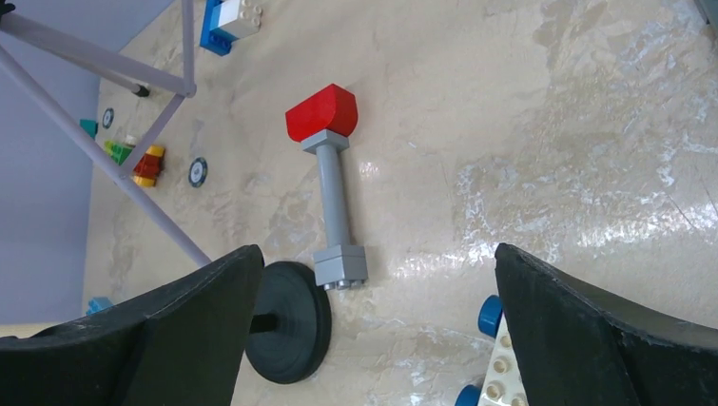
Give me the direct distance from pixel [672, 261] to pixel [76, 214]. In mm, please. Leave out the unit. 920
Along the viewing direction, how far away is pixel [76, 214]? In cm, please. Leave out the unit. 80.4
